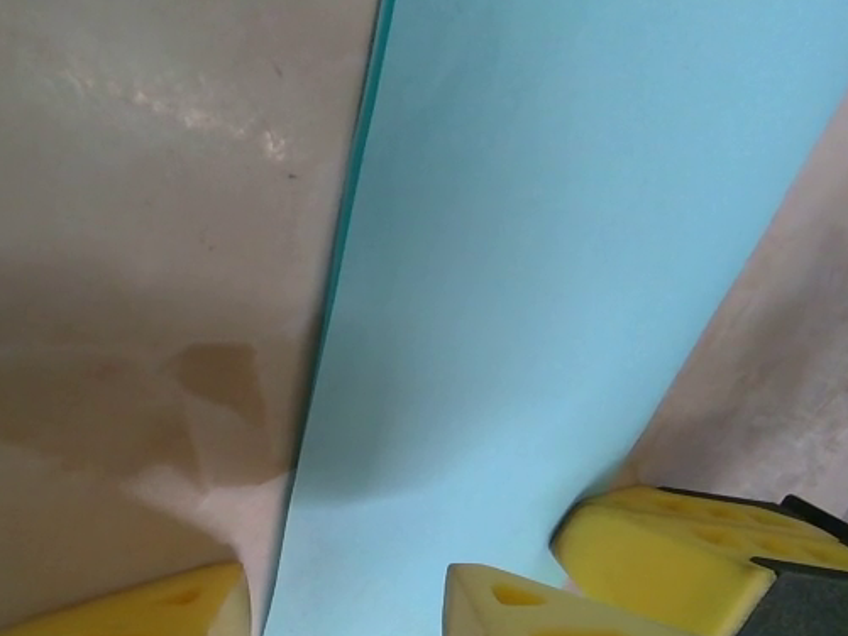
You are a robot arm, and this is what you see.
Tell me the sideways distance I'd have to cover to line up with the paper at x=598, y=119. 1.3 inches right.
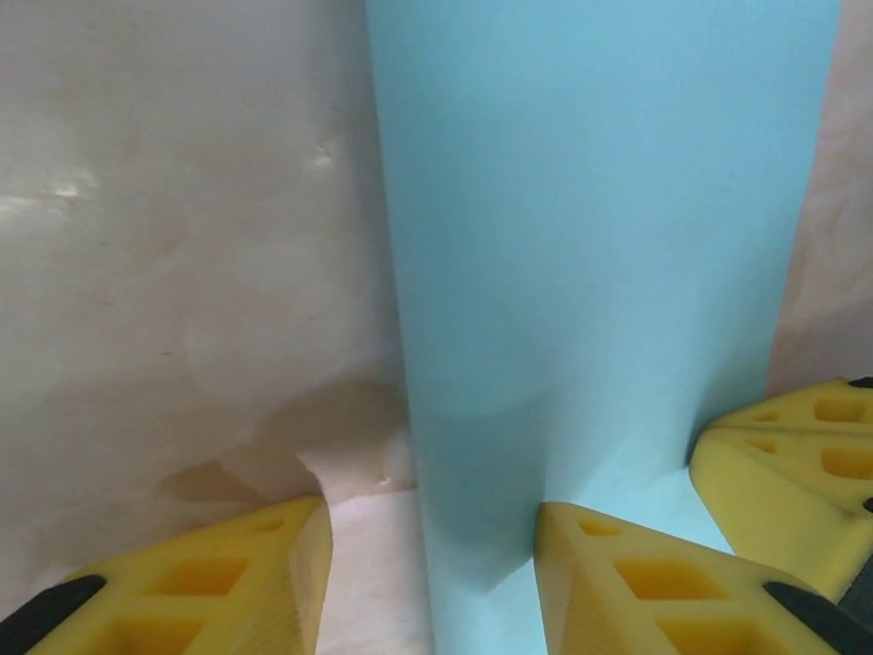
Tell me the sideways distance I'd have to cover to line up with the paper at x=598, y=163. 1.1 inches right.
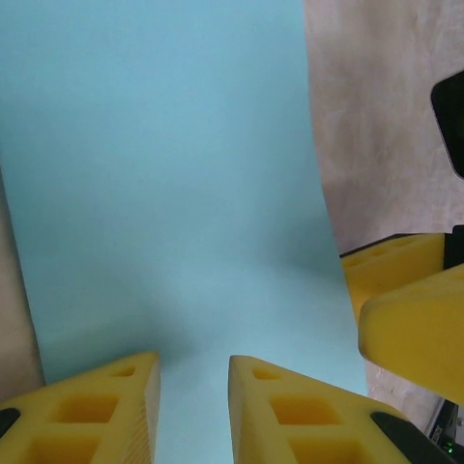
Tell me the sideways distance I'd have to cover to line up with the paper at x=151, y=120. 0.4 inches left.
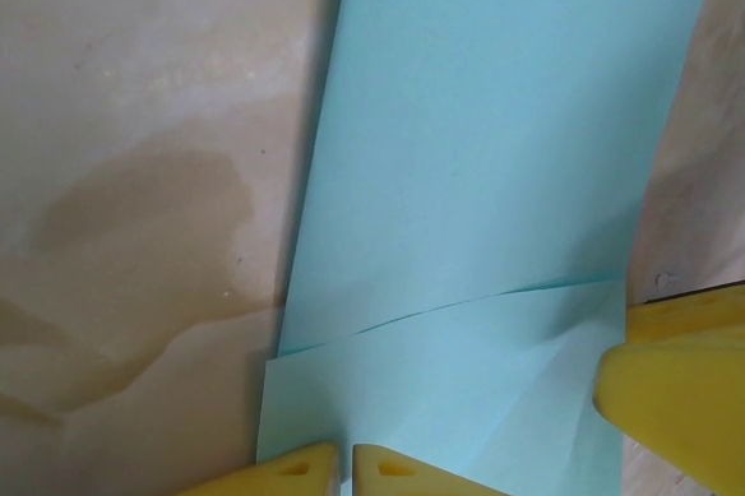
Tell me the sideways distance I'd have to cover to line up with the paper at x=476, y=386. 1.2 inches right.
